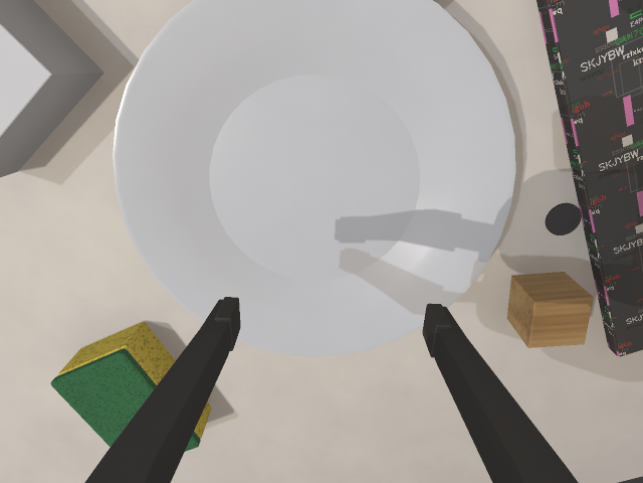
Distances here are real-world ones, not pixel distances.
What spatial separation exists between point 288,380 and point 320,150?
174 mm

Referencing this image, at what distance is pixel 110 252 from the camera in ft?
0.853

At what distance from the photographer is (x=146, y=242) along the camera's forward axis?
23.3cm

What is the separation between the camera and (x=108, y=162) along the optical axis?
237 mm

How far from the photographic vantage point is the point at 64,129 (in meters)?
0.229

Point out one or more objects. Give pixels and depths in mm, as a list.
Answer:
- block (549,309): 234 mm
- coin (563,218): 245 mm
- sponge (118,380): 256 mm
- plate (314,166): 232 mm

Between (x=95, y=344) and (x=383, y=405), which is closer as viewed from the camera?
(x=95, y=344)

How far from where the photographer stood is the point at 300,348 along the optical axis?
0.858ft

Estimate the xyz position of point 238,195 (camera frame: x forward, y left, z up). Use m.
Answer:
(0.240, 0.049, 0.027)

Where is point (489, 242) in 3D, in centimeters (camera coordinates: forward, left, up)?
(22.9, -9.6, 0.0)

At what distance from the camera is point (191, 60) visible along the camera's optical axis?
7.84 inches

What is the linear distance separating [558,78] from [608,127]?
0.038 meters

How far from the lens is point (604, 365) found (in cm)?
29.1

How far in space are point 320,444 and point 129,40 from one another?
1.019 ft

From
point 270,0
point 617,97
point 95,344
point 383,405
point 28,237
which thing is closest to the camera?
point 270,0

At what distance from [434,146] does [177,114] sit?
0.460 ft

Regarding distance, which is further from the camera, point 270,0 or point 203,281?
point 203,281

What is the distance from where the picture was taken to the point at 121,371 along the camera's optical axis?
254 millimetres
